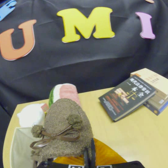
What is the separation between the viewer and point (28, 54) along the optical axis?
0.576 m

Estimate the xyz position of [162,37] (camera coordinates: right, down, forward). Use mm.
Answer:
(707, -545, 584)

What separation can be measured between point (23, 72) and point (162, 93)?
2.899 feet

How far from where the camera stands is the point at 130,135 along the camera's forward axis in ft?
1.063

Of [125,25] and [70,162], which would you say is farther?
[125,25]

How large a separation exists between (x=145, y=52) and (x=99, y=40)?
415 millimetres

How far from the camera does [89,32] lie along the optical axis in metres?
0.567

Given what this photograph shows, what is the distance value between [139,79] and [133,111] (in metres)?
0.208

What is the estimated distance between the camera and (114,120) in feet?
1.346

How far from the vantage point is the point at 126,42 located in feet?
2.036

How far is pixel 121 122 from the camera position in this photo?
404 millimetres

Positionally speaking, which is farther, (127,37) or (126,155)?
(127,37)

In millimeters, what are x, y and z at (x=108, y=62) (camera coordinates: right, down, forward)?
(172, -181, 689)

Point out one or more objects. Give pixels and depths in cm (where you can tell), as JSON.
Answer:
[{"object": "wooden table", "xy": [154, 140], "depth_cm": 26.6}, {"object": "orange shoe", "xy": [105, 156]}]

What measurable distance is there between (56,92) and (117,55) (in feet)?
1.702

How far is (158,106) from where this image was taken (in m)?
0.371

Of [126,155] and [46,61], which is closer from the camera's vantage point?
[126,155]

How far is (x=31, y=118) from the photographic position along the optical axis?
14.42 inches
